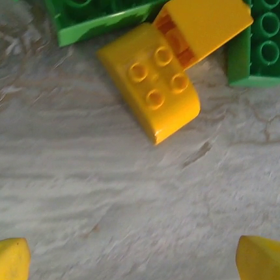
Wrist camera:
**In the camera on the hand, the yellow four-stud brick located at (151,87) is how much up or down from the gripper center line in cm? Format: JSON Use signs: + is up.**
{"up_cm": 4.6}

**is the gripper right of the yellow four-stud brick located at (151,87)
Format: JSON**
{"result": false}

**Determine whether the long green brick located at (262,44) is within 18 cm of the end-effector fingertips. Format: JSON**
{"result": true}

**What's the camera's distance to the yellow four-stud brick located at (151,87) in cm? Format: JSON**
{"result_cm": 13.4}

